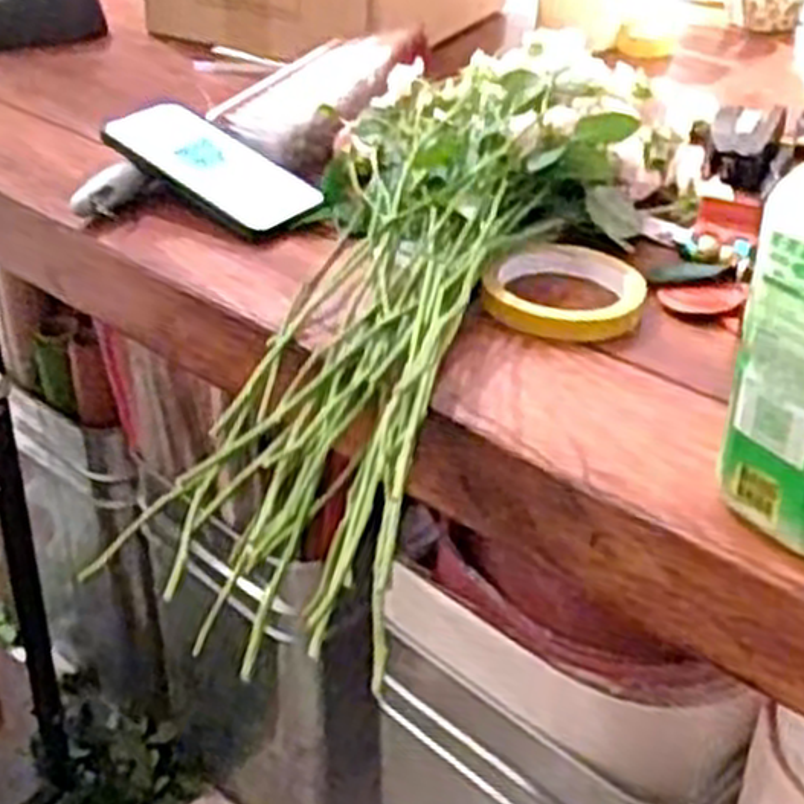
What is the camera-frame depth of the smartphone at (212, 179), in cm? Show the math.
Opposite edges: (123, 116), (293, 223)
Real size across the view ≈ 14.4 cm
Size in pixels = √((293 − 123)² + (223 − 116)²) = 201 px
Focal length ≈ 1190 px
Distance from the camera = focal length × real size / size in pixels = 1190 × 14.4 / 201 = 85.3 cm
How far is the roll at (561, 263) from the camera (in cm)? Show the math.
Opposite edges: (482, 278), (644, 307)
Real size across the view ≈ 9.9 cm
Size in pixels = √((644 − 482)² + (307 − 278)²) = 165 px
Distance from the camera = focal length × real size / size in pixels = 1190 × 9.9 / 165 = 71.4 cm
